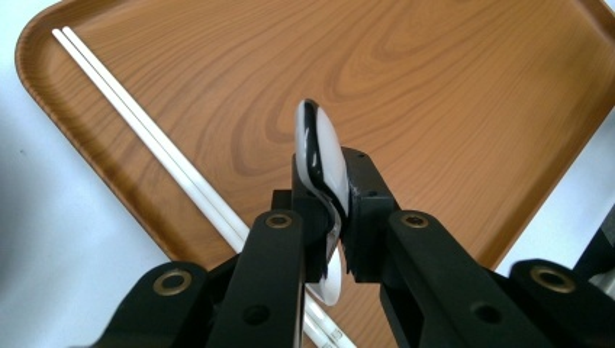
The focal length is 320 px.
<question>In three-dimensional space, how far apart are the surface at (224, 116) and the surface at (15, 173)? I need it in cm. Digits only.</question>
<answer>10.3</answer>
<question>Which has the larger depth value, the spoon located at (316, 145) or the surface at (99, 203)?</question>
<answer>surface at (99, 203)</answer>
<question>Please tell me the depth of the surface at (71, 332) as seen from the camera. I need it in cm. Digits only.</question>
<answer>14.2</answer>
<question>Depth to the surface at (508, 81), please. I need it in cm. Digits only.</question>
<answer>23.6</answer>
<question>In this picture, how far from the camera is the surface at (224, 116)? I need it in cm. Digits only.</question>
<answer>17.7</answer>
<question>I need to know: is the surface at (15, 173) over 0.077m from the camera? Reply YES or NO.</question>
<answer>YES.</answer>
